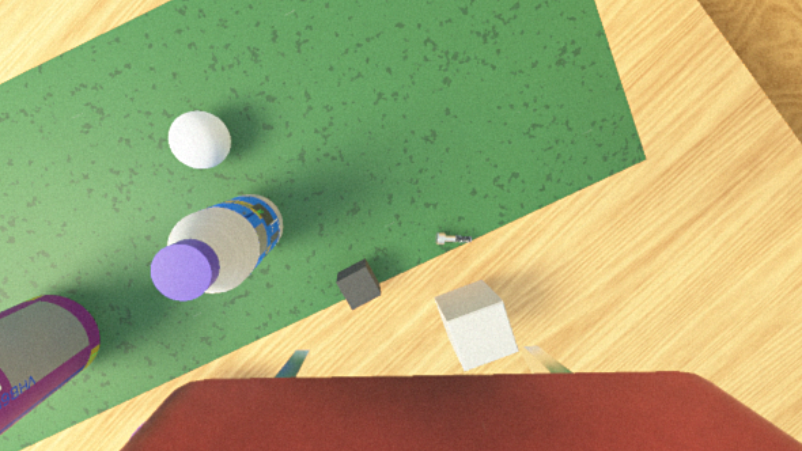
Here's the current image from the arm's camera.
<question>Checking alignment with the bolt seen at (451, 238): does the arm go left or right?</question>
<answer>right</answer>
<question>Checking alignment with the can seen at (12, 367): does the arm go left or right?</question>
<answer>left</answer>
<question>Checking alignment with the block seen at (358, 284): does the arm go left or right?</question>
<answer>left</answer>
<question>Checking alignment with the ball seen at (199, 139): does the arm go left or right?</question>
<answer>left</answer>
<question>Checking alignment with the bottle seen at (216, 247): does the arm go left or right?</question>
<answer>left</answer>
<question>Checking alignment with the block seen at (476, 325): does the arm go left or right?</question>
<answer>right</answer>
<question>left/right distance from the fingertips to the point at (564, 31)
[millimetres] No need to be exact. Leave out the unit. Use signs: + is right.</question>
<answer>137</answer>
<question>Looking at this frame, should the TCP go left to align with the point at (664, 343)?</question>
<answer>No.</answer>
